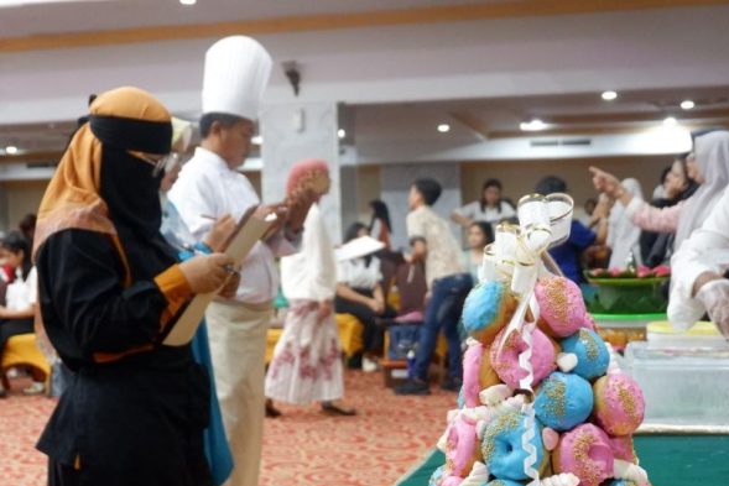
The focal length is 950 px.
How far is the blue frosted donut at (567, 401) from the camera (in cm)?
89.8
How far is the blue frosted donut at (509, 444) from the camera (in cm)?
89.2
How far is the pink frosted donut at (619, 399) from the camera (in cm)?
92.4
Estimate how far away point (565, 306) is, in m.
0.93
